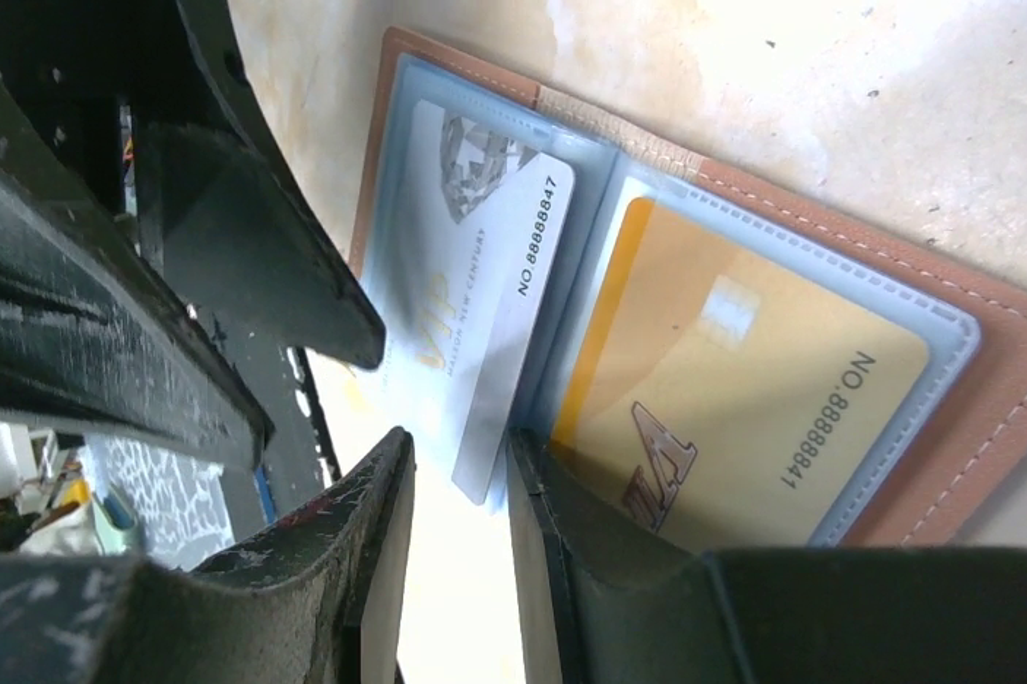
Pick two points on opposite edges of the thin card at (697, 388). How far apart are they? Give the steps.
True span ≈ 5.2 cm
Opposite edges: (585, 332), (855, 469)
Span in pixels = √((855 − 585)² + (469 − 332)²) = 303 px
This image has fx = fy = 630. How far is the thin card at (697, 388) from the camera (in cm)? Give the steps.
Depth = focal length × true span ÷ span in pixels = 630 × 5.2 ÷ 303 = 10.8 cm
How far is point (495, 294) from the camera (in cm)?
14.1
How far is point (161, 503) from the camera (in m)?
0.434
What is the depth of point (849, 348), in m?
0.092
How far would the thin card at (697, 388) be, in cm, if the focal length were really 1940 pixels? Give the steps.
Depth = focal length × true span ÷ span in pixels = 1940 × 5.2 ÷ 303 = 33.3 cm
